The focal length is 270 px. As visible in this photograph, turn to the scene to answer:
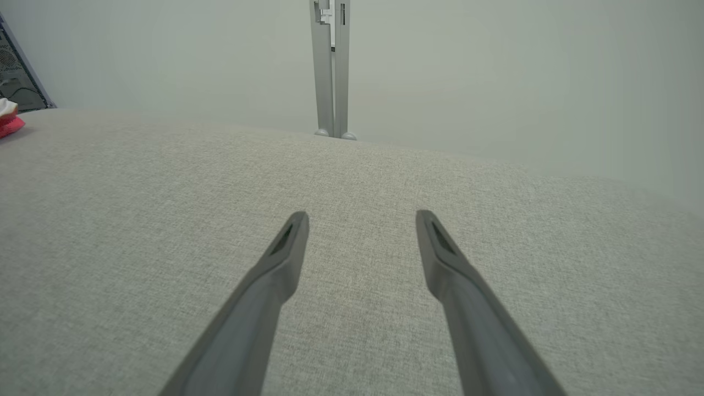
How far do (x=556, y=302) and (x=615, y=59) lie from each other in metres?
0.52

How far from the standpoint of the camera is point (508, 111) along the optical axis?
540 millimetres

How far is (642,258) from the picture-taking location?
0.20m

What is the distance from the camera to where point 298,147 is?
332mm

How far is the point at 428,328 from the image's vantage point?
15.5 cm

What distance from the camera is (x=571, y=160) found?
0.56 m

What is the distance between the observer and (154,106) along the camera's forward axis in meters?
0.76

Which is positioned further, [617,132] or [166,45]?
[166,45]

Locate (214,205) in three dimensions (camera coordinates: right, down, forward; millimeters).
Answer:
(-117, 8, 231)

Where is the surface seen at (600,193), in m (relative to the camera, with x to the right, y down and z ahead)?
(0.258, -0.003, 0.277)

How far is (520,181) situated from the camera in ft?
0.94

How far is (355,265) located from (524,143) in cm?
54.9

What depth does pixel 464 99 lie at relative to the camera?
549 mm

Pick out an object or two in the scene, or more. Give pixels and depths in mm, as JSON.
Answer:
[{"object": "grey metal post", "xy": [326, 67], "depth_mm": 584}]

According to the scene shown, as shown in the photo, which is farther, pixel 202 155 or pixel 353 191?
pixel 202 155

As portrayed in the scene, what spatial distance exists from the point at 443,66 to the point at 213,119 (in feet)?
1.94

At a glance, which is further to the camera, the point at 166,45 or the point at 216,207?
the point at 166,45

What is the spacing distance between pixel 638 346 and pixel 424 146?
520 millimetres
